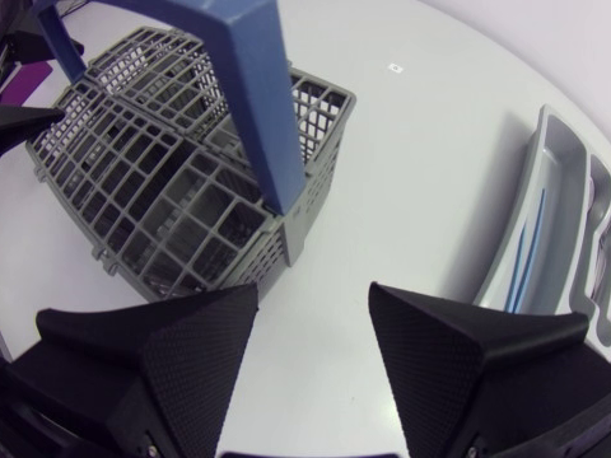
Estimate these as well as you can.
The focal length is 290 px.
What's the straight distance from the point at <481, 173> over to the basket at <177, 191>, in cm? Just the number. 29.5
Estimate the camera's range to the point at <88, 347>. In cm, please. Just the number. 3.9
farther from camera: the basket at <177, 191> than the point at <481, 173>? no
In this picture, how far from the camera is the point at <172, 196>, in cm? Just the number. 12.7
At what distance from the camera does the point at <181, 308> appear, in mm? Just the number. 66
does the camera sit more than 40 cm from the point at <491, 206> no
